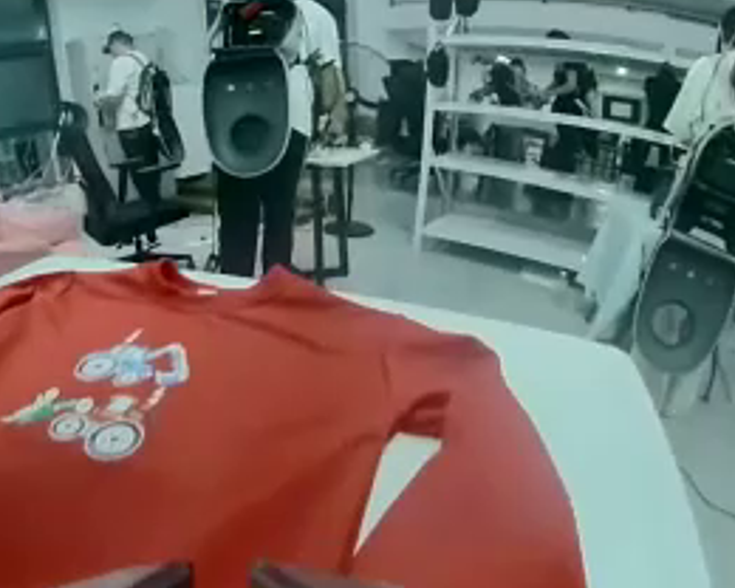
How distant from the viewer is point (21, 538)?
149 mm

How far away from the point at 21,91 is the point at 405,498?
16.271ft

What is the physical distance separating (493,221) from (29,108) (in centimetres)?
444.2

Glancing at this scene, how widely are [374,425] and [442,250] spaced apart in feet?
10.100

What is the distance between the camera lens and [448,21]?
271.0 centimetres

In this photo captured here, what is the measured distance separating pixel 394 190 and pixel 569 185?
1877mm

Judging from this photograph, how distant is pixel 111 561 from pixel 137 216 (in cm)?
234.3

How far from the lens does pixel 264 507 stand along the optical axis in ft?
0.665

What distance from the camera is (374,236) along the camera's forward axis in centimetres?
348.3

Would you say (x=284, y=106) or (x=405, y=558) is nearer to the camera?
(x=405, y=558)

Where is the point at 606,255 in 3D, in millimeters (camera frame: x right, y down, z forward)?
(1168, -201, 2125)

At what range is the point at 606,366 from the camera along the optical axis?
0.407 metres

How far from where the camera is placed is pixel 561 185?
267.7 cm

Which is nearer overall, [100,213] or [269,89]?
[269,89]

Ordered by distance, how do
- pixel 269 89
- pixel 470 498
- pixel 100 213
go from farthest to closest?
pixel 100 213
pixel 269 89
pixel 470 498

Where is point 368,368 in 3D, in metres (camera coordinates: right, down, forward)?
(0.002, 0.057, 0.333)

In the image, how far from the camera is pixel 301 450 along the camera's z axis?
245mm

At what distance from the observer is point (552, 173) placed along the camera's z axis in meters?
2.920

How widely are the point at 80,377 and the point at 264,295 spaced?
0.192 meters

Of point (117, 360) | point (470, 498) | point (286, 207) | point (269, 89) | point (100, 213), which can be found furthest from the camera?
point (100, 213)

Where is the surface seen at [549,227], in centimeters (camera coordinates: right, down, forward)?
(143.3, -52.6, 347.6)

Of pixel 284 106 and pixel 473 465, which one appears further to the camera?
pixel 284 106

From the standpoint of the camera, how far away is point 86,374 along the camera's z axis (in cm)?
28.7
